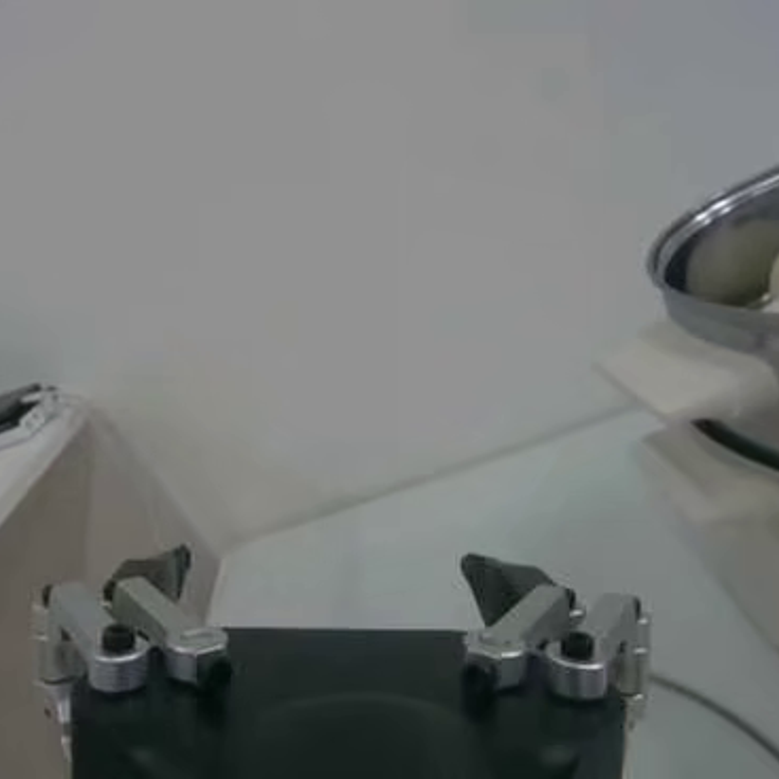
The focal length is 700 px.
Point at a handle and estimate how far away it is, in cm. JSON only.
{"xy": [695, 379], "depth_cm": 29.8}
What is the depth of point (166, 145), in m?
0.611
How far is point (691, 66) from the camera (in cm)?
56.0
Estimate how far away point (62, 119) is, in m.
0.611
